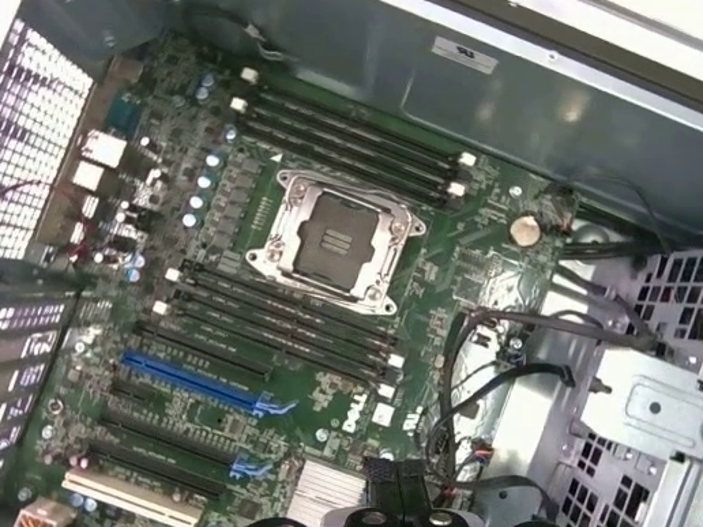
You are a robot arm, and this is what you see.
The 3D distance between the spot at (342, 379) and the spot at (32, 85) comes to 23.6 centimetres.
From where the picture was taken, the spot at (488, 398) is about 35.1 centimetres away.
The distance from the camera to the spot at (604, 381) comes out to 27.2 centimetres.
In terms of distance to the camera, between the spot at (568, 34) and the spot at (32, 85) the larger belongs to the spot at (32, 85).
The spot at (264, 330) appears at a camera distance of 34.8 centimetres.
